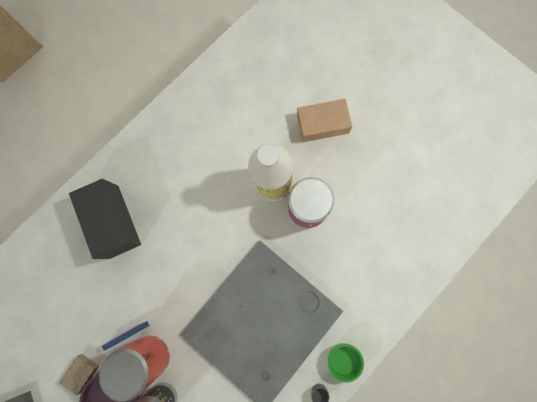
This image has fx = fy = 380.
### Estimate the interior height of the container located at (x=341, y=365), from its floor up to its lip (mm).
23 mm

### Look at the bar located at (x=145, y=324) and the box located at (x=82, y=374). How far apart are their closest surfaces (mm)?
34 mm

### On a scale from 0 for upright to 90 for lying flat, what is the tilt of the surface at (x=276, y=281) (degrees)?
90 deg

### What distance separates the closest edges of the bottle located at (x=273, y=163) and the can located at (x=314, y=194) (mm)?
9 mm

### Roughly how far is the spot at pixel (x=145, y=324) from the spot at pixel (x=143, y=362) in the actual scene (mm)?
107 mm

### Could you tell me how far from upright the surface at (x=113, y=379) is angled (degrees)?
90 deg

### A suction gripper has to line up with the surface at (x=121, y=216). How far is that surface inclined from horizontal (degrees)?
89 deg

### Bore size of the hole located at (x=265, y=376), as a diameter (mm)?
15 mm

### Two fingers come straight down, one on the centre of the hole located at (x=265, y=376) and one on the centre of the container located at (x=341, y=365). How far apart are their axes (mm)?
139 mm

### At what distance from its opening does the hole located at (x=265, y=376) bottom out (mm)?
4 mm

